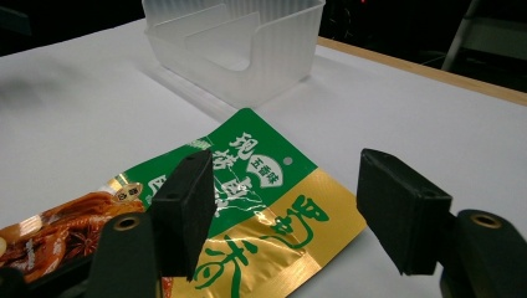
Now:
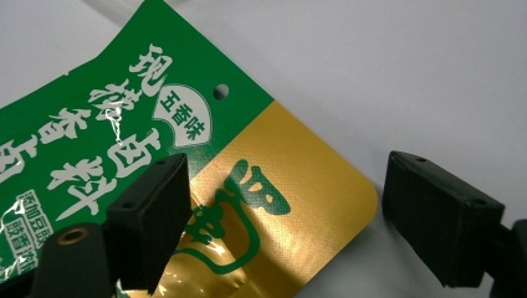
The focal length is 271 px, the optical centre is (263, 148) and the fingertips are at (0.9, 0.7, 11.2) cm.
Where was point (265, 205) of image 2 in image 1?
[315, 216]
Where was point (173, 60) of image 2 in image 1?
[258, 141]
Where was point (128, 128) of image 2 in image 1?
[231, 175]
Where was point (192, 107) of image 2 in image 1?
[270, 167]
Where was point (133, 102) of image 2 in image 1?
[233, 162]
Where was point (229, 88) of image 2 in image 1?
[292, 159]
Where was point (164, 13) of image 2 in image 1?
[252, 117]
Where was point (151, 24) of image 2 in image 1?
[243, 121]
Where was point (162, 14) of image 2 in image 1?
[250, 117]
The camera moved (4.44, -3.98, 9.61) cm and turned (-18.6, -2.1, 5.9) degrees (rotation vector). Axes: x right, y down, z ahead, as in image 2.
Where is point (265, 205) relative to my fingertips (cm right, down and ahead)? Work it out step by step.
Match in image 1: (315, 216)
Lens distortion: small
With the camera's turn undone = (315, 216) rotated by (18.6, 2.1, -5.9) degrees = (326, 121)
Parallax in y = 121 − 205 = -84 px
Pixels from centre = 121 − 148 = -27 px
Depth = (focal length × move down − pixels from centre × move ahead) ÷ parallax = (271 × (-3.98) − (-27) × 9.61) ÷ (-84) = (-1078.58 − (-259.47)) ÷ (-84) = -819.11 ÷ (-84) = 9.8 cm
Right of the camera = (x − centre x) × depth ÷ focal length = (265 − 263) × 9.8 ÷ 271 = 0.1 cm
Down from the camera = (y − centre y) × depth ÷ focal length = (205 − 148) × 9.8 ÷ 271 = 2.1 cm
Offset = (right, down, depth) − fingertips = (0.1, 2.1, 9.8) − (0.9, 0.7, 11.2) = (-0.8, 1.4, -1.4) cm
Between the fingers? yes
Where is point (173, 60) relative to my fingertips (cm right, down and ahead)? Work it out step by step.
Match in image 1: (258, 141)
Lens distortion: small
With the camera's turn undone = (258, 141) rotated by (18.6, 2.1, -5.9) degrees = (263, 49)
Parallax in x = 263 − 173 = 90 px
Pixels from centre = 263 − 263 = 0 px
Depth = (focal length × move right − pixels from centre × move ahead) ÷ parallax = (271 × 4.44 − 0 × 9.61) ÷ 90 = (1203.24 − 0) ÷ 90 = 1203.24 ÷ 90 = 13.4 cm
Right of the camera = (x − centre x) × depth ÷ focal length = (173 − 263) × 13.4 ÷ 271 = -4.5 cm
Down from the camera = (y − centre y) × depth ÷ focal length = (60 − 148) × 13.4 ÷ 271 = -4.4 cm
Offset = (right, down, depth) − fingertips = (-4.5, -4.4, 13.4) − (0.9, 0.7, 11.2) = (-5.4, -5.1, 2.2) cm
Between the fingers? no
